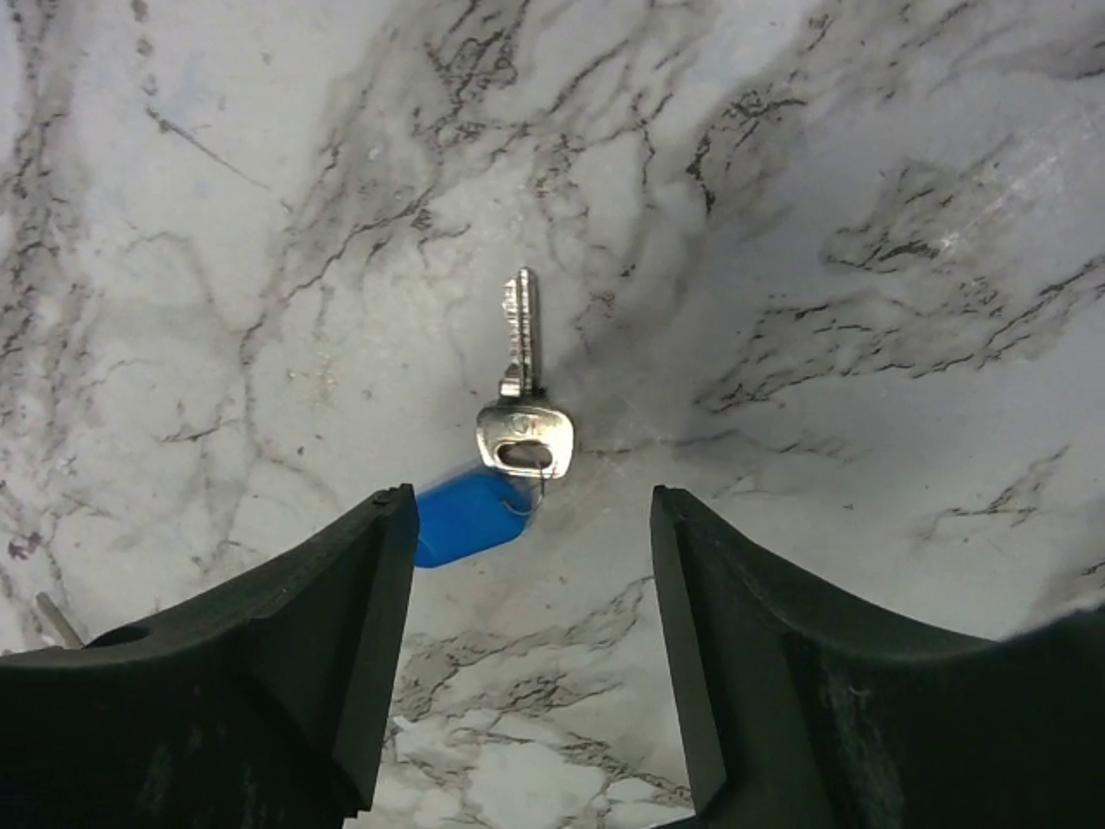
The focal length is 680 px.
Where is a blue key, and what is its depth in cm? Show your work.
Position in the image: (477, 510)
Opposite edges: (455, 478), (481, 549)
Size in pixels = √((481 − 455)² + (549 − 478)²) = 76 px
Actual size ≈ 2.1 cm
Distance from the camera = focal length × actual size / size in pixels = 680 × 2.1 / 76 = 18.8 cm
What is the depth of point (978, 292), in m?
0.130
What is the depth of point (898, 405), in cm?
14.3
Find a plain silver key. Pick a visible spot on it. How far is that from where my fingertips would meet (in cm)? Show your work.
Where the fingertips would meet: at (531, 508), depth ≈ 14.9 cm
Plain silver key: at (524, 436), depth ≈ 17.3 cm
Ahead = object depth − fingertip depth = 17.3 − 14.9 = 2.4 cm
Right of the fingertips ≈ -0.3 cm
Down from the fingertips ≈ -1.5 cm
Straight-line distance = √(ahead² + right² + down²) = √(2.4² + (-0.3)² + (-1.5)²) = 2.8 cm
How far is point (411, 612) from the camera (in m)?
0.212
